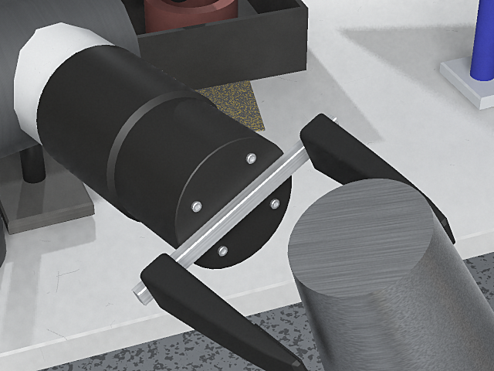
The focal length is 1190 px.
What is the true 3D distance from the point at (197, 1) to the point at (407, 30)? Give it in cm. 24.5 cm.
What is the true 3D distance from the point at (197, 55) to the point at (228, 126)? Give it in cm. 69.4 cm.
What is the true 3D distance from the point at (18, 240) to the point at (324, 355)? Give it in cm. 63.4 cm.
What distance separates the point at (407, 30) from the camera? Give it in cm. 136.3 cm.
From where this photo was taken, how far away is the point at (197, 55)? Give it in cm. 123.1 cm.
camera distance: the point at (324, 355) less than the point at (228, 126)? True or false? True.
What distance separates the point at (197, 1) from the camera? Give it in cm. 137.8 cm.
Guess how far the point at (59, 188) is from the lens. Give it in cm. 108.8 cm.
